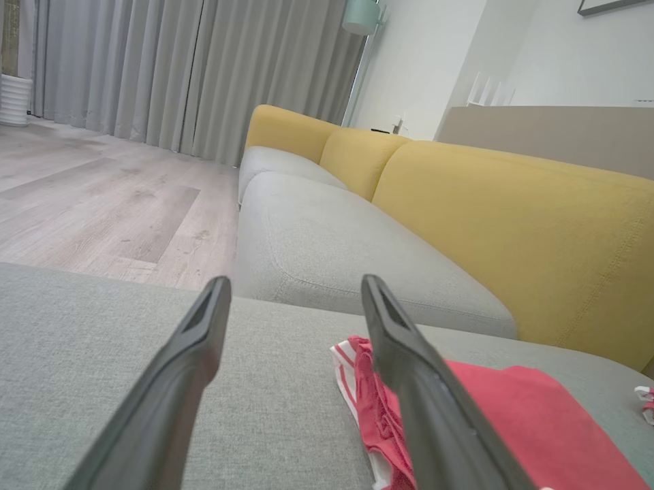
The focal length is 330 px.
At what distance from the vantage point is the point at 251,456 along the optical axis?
0.185 meters

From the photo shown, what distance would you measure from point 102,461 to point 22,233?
135.5 centimetres

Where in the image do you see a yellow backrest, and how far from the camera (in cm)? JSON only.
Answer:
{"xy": [539, 232], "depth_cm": 79.5}

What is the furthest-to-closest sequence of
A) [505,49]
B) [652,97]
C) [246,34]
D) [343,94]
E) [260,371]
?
[343,94] → [246,34] → [505,49] → [652,97] → [260,371]

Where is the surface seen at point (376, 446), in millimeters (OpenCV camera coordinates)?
(31, 126, 205)

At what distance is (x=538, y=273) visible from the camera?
76.8 centimetres

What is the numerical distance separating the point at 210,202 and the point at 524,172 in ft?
5.265

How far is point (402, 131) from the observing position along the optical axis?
224.0 centimetres

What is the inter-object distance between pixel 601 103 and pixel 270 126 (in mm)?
2030

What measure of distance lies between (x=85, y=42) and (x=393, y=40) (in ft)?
8.748

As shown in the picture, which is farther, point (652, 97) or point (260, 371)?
point (652, 97)

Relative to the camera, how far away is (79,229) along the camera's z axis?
45.46 inches

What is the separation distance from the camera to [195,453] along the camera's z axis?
0.572 feet

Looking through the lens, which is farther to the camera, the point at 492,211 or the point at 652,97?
the point at 652,97

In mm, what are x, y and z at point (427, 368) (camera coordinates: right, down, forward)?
(22, 27, 73)

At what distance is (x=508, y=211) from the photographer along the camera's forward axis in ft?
2.928

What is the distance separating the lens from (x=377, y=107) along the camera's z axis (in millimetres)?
2716

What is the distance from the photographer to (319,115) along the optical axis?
3.488 meters
